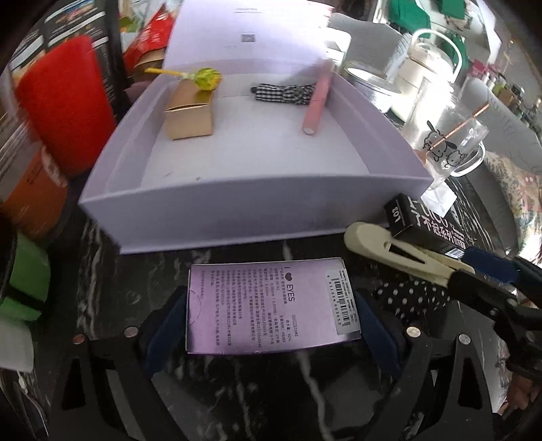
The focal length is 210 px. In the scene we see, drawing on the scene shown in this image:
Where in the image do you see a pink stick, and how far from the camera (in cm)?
[316, 101], 19.1 cm

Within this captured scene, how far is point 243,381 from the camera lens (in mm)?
93

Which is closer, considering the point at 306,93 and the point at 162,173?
the point at 162,173

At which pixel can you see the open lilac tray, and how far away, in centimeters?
[236,210], 10.5 centimeters

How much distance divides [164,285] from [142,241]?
0.103 feet

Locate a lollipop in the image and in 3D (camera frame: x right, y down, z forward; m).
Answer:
(206,78), at (-0.060, -0.142, 0.151)

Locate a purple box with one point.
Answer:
(273, 305)

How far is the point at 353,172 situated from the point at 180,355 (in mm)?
199

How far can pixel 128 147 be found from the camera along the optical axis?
0.411ft

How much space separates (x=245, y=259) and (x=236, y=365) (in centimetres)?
6.6

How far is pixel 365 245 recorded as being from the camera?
0.112 meters

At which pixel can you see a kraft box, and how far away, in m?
(189, 115), 0.160 m

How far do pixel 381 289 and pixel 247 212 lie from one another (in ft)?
0.336

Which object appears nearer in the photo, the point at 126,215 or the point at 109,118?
the point at 126,215

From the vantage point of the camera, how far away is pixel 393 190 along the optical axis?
0.363 feet

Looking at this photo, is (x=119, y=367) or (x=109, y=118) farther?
(x=109, y=118)

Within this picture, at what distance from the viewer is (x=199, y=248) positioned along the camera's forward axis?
132mm

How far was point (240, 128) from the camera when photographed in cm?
19.6

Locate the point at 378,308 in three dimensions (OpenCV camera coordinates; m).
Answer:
(0.053, 0.038, 0.087)

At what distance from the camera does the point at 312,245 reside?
5.51 inches

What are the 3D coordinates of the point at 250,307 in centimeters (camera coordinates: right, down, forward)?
(-1.0, 4.0, 10.1)

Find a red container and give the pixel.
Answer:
[64, 101]

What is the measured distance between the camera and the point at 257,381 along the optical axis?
0.308 feet
